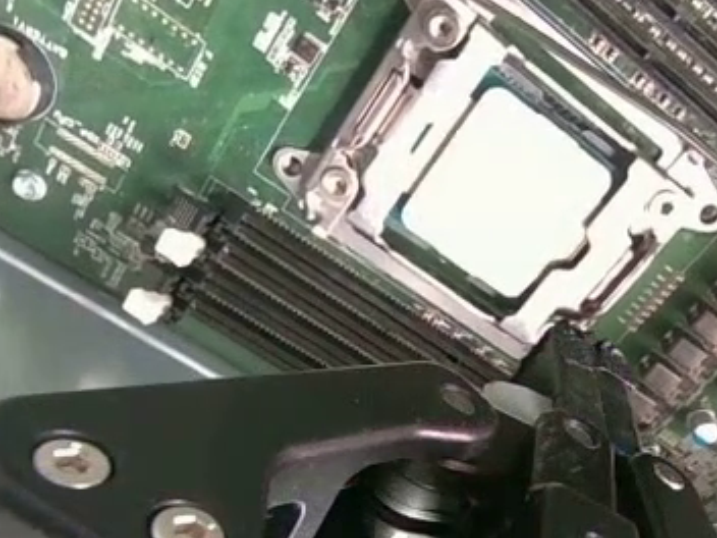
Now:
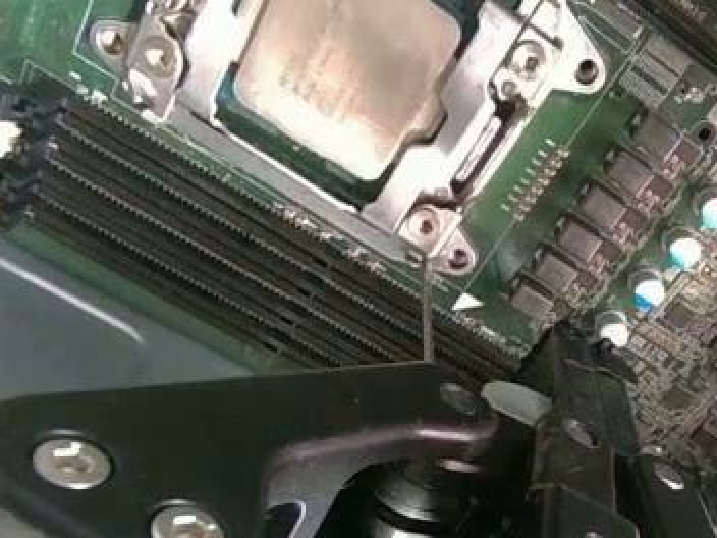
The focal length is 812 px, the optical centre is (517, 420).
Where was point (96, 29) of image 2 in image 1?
[280, 154]
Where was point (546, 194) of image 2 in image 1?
[660, 311]
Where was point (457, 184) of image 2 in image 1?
[588, 302]
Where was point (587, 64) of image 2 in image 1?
[710, 207]
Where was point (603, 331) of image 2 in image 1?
[698, 429]
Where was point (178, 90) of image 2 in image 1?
[350, 212]
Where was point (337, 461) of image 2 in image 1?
on the gripper
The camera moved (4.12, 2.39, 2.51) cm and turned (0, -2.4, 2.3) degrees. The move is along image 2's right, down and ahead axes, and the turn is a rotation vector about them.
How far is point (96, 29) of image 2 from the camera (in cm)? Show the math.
In image 1: (280, 154)
Lens distortion: small
Without the rotation = (280, 154) rotated by (0, 2.4, -2.3) degrees = (306, 166)
Disparity in x = 306 − 96 = 210 px
Pixels from centre = 306 − 517 = -211 px
Depth = (focal length × move right − pixels from centre × move ahead) / disparity = (812 × 4.12 − (-211) × 2.51) / 210 = (3345.44 − (-529.61)) / 210 = 3875.05 / 210 = 18.5 cm
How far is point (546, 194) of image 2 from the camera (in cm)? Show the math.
In image 1: (660, 311)
Lens distortion: small
Without the rotation = (660, 311) rotated by (0, 2.4, -2.3) degrees = (691, 304)
Disparity in x = 691 − 546 = 145 px
Pixels from centre = 691 − 517 = 174 px
Depth = (focal length × move right − pixels from centre × move ahead) / disparity = (812 × 4.12 − 174 × 2.51) / 145 = (3345.44 − 436.74) / 145 = 2908.7 / 145 = 20.1 cm
